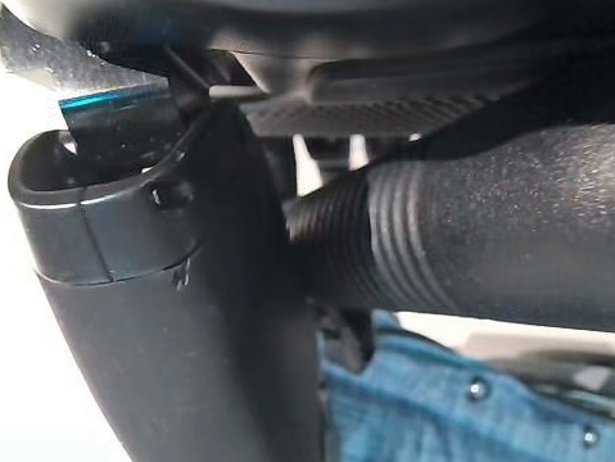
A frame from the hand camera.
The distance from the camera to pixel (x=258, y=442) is 0.07 meters.
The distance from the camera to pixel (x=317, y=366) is 0.09 meters.
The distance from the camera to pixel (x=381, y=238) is 0.06 meters.
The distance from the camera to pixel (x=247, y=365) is 0.07 meters.
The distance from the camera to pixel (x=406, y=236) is 0.06 meters.
